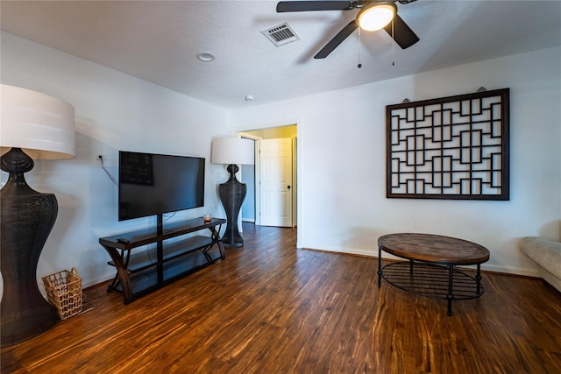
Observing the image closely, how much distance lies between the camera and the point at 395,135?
3215mm

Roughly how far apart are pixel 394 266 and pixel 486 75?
2489mm

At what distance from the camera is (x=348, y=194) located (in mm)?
3529

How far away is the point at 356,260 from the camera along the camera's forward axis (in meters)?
3.29

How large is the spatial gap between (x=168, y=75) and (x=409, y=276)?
374 cm

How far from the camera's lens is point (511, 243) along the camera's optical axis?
271 cm

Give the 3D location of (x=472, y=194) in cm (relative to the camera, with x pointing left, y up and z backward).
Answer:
(-226, -9, -284)

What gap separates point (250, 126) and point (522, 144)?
12.0 ft

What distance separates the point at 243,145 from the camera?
3865mm

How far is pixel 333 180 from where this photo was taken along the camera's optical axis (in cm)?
363

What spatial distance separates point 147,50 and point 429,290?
369 cm

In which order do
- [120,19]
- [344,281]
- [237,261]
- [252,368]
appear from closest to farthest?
[252,368]
[120,19]
[344,281]
[237,261]

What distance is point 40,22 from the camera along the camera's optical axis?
6.35ft

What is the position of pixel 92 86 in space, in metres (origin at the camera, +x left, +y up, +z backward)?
(2.02, 1.09, -2.59)

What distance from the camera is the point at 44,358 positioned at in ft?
5.08

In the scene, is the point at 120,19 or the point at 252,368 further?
the point at 120,19

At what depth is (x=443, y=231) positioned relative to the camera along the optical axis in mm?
3006

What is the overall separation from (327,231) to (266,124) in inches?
80.7

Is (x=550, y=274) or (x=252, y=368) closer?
(x=252, y=368)

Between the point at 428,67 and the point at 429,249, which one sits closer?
the point at 429,249

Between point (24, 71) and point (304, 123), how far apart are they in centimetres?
314

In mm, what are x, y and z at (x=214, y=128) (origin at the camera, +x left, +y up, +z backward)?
(1163, 1032, -4219)

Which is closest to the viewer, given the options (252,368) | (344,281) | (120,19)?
(252,368)
